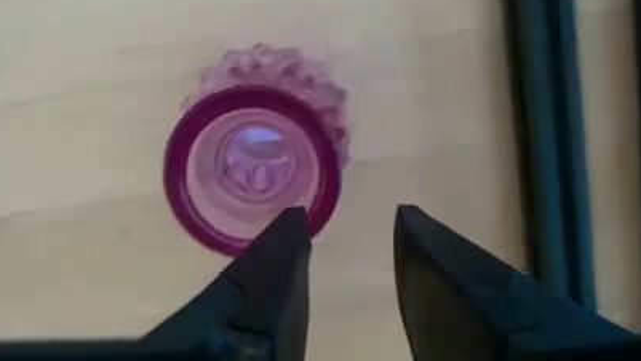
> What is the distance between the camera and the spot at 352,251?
Roughly 9.0 inches from the viewpoint.
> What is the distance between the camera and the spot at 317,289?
Roughly 9.0 inches from the viewpoint.
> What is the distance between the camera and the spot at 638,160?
Roughly 9.0 inches from the viewpoint.
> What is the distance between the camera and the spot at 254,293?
Roughly 2.8 inches from the viewpoint.
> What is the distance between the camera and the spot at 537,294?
Roughly 2.8 inches from the viewpoint.
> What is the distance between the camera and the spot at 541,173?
Roughly 8.6 inches from the viewpoint.
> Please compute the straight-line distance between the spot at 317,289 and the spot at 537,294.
Just about 6.5 inches.
